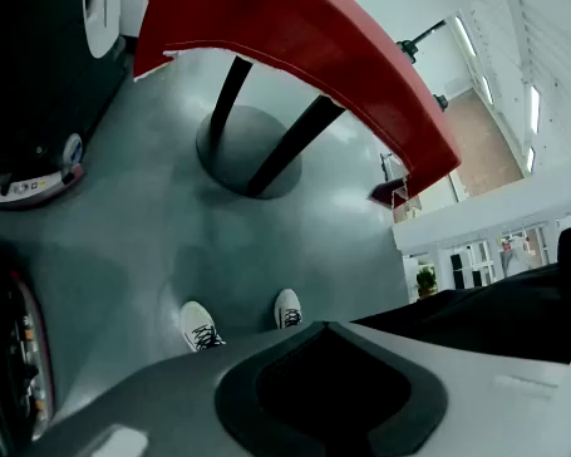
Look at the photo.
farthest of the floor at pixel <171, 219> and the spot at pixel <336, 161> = The spot at pixel <336, 161>
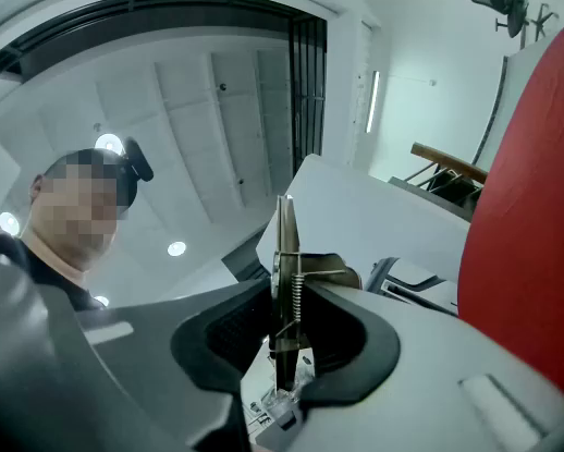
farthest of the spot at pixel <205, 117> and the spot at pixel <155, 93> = The spot at pixel <205, 117>
